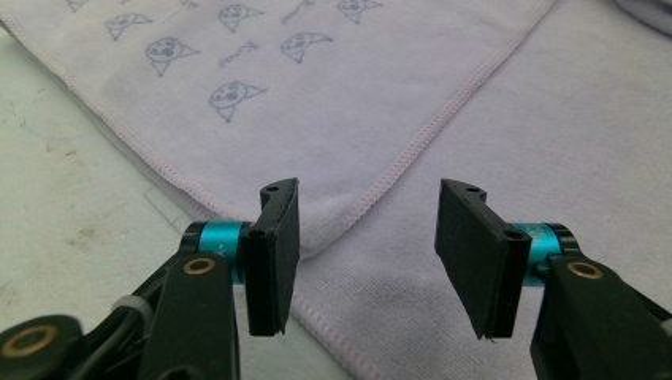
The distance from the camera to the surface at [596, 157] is 154 mm.
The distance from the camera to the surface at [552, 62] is 194 mm.
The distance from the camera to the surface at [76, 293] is 131 mm.
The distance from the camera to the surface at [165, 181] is 161 mm.
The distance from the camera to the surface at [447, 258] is 96 mm.
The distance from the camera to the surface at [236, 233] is 81 mm.
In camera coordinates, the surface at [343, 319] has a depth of 120 mm.
